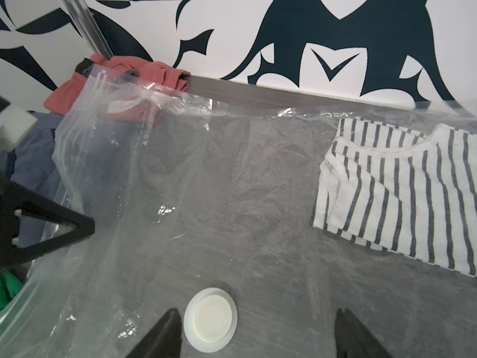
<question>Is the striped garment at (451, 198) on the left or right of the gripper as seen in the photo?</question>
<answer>right</answer>
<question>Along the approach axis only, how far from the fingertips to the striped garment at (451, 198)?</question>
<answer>7.4 inches</answer>
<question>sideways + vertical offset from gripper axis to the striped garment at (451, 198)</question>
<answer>9.0 inches right and 2.1 inches down</answer>
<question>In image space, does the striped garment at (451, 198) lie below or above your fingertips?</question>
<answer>above</answer>
